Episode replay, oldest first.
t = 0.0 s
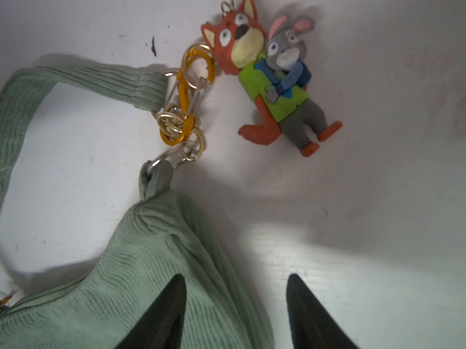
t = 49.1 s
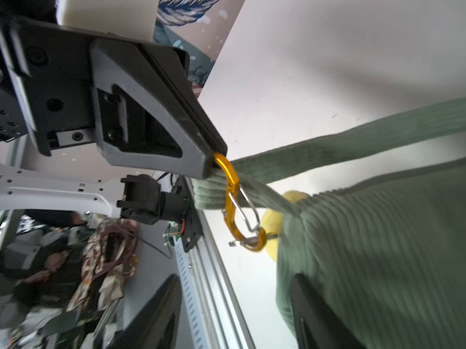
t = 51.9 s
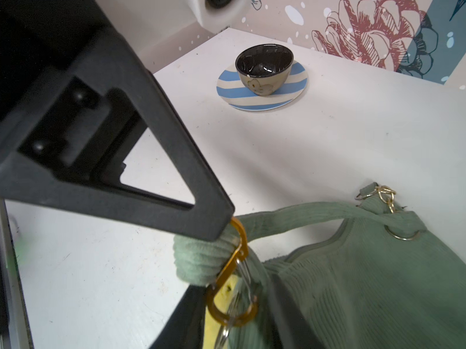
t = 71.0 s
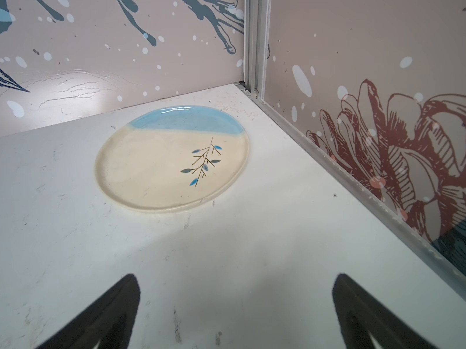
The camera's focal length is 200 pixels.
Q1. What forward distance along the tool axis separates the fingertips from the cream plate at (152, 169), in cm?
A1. 16.9 centimeters

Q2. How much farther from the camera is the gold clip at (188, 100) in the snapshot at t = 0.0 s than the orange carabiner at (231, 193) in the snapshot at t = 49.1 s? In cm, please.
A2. 2.1 centimeters

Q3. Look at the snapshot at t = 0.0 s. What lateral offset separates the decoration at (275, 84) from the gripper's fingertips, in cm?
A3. 1.8 centimeters to the right

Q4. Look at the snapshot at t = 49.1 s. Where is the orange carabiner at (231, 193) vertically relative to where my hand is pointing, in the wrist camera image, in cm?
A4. 3.7 centimeters up

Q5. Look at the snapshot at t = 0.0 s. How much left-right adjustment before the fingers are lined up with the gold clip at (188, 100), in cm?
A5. 2.8 centimeters to the left

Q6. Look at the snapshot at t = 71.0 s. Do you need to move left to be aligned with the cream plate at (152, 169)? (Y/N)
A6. Y

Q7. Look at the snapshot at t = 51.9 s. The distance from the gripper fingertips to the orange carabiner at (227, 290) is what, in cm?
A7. 0.8 centimeters

